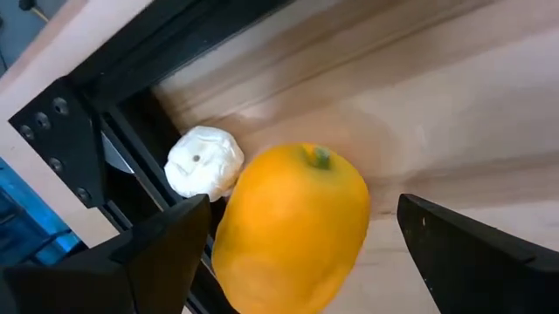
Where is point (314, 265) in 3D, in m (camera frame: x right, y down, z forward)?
(0.010, 0.033, 0.087)

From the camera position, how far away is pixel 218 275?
0.322 feet

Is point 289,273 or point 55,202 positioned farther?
point 55,202

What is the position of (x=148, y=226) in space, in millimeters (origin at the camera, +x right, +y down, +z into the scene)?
(-36, 18, 76)

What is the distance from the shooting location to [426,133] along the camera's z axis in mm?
94

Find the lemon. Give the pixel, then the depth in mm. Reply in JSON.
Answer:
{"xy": [293, 228], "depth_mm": 84}

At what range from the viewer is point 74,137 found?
0.426 feet

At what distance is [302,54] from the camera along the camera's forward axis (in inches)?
3.71

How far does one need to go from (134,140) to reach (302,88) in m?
0.077

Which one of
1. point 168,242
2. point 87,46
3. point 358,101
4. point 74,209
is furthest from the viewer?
point 74,209

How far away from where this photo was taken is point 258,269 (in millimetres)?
87

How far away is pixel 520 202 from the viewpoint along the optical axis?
3.77 inches

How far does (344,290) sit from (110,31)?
0.170 m

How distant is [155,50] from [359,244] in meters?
0.098

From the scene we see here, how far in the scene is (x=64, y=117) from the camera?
124 millimetres

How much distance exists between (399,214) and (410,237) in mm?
12

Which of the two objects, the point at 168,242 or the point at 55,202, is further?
the point at 55,202

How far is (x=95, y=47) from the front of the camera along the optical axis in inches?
4.94
